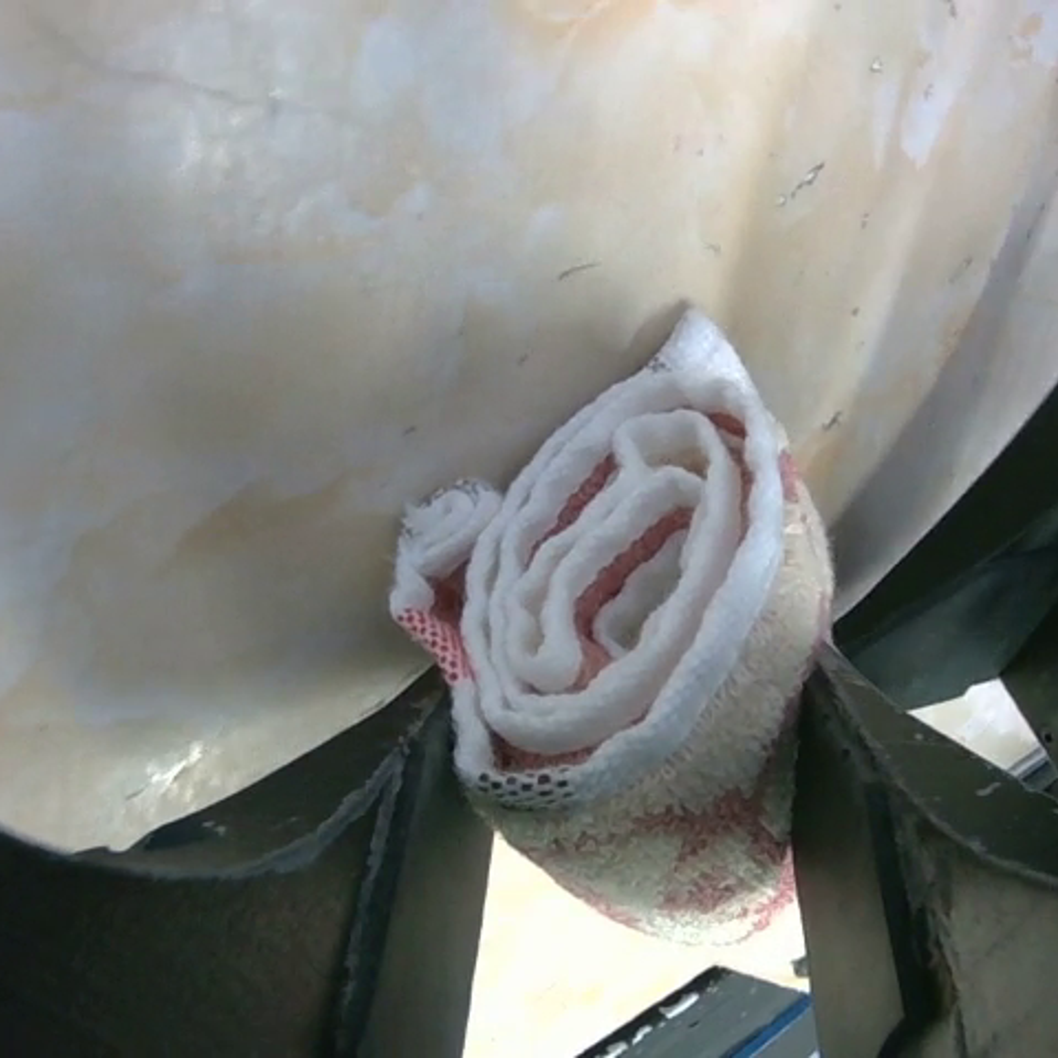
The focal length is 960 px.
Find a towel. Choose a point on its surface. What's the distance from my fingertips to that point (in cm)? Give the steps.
Where the fingertips would meet: at (637, 653), depth ≈ 14.9 cm
Towel: at (611, 594), depth ≈ 12.4 cm
Ahead = object depth - fingertip depth = 12.4 - 14.9 = -2.5 cm
Right of the fingertips ≈ -0.3 cm
Down from the fingertips ≈ -1.1 cm
Distance = √(ahead² + right² + down²) = √((-2.5)² + (-0.3)² + (-1.1)²) = 2.7 cm
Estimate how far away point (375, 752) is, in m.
0.094
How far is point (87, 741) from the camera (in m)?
0.111
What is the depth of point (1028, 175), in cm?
19.7
